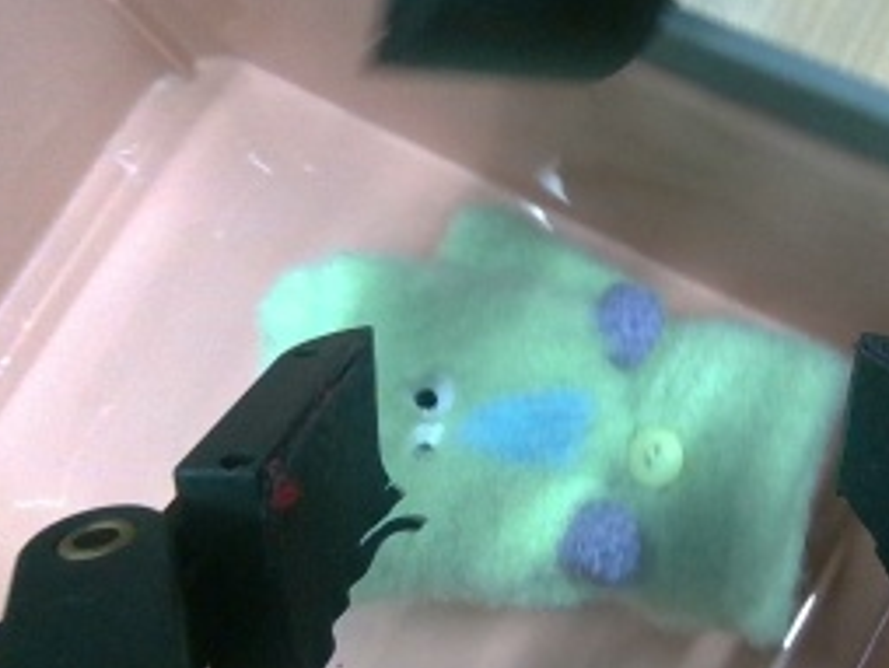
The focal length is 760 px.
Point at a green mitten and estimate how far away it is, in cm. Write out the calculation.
Position in the image: (607, 431)
Opposite edges: (523, 604), (564, 243)
Apparent size = sqrt((564 - 523)**2 + (604 - 243)**2) = 363 px
True size ~ 7.4 cm
Distance from the camera = focal length * true size / apparent size = 760 * 7.4 / 363 = 15.5 cm
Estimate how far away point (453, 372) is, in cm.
14.8
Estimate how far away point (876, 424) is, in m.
0.09
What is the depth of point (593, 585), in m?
0.14
